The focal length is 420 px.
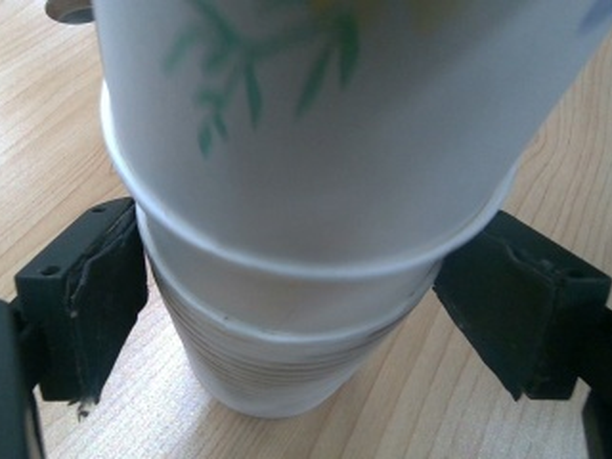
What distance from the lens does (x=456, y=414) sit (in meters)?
0.17

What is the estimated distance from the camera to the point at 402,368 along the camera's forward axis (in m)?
0.17

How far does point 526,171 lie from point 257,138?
24.1 cm

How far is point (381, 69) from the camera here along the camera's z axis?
0.04 metres

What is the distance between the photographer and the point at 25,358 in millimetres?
63

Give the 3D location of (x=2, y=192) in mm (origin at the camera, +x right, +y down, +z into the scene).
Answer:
(-153, -19, 194)

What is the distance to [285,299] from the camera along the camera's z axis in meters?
0.06

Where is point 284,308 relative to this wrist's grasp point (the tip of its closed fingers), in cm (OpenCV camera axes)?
(-0.2, 0.5, -4.9)

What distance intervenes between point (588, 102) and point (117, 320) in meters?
0.32

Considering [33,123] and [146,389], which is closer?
[146,389]

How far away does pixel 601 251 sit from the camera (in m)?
0.22

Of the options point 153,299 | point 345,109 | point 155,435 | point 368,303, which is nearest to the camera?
point 345,109

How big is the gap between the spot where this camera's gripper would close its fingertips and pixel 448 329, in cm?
10.3

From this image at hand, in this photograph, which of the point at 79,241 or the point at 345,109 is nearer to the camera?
the point at 345,109

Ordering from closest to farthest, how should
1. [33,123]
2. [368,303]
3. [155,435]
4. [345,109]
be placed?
[345,109] → [368,303] → [155,435] → [33,123]

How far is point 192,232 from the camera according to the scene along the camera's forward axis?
0.188ft

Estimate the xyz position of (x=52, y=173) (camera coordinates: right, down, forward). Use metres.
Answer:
(-0.132, -0.029, 0.204)

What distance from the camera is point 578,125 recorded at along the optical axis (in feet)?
0.90

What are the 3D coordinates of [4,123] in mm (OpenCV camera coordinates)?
(-170, -60, 217)

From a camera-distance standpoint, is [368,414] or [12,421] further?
[368,414]

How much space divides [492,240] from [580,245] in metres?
0.17

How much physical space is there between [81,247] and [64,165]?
16.3cm

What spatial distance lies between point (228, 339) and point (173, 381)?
102mm

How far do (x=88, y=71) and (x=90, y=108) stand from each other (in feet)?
0.11

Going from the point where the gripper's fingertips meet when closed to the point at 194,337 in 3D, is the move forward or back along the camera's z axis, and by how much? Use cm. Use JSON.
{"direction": "back", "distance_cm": 2.5}

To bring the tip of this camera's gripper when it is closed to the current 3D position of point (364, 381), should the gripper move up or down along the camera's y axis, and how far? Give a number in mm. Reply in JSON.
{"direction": "down", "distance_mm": 54}

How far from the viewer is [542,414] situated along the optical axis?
17.4 centimetres
